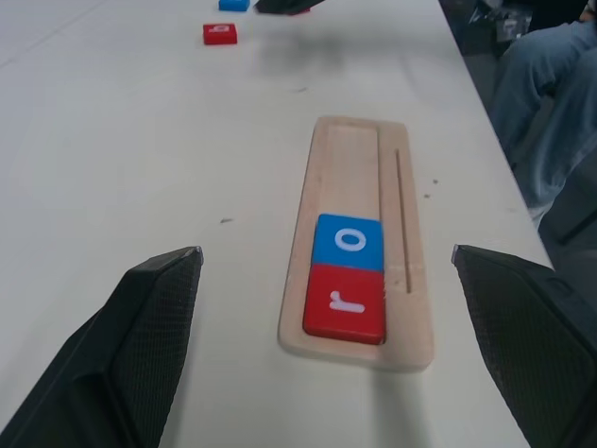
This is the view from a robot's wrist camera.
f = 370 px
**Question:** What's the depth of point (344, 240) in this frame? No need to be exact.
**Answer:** 0.16 m

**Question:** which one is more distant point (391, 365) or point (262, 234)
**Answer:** Point (262, 234)

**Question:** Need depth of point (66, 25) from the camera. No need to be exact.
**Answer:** 0.35 m

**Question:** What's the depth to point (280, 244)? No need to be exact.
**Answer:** 0.18 m

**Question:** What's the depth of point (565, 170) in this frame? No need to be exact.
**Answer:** 0.90 m

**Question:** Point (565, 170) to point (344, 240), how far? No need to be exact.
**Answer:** 0.98 m

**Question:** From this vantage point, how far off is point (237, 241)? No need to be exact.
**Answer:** 0.18 m

